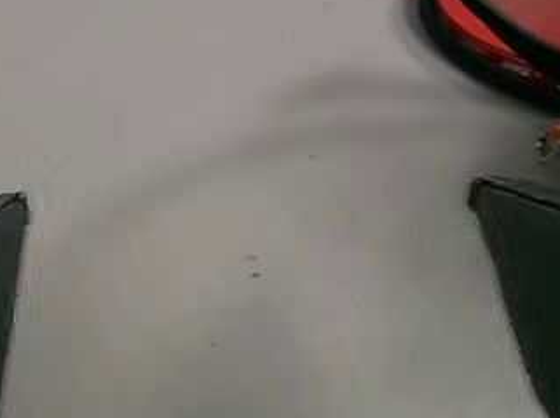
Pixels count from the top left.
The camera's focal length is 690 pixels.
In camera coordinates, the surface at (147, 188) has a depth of 21.8 centimetres.
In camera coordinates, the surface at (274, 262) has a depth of 20.2 centimetres.
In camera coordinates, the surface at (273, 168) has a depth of 23.3 centimetres.
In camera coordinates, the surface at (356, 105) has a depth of 26.4 centimetres.
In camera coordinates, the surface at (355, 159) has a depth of 24.0 centimetres.
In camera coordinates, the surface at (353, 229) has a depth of 21.5 centimetres.
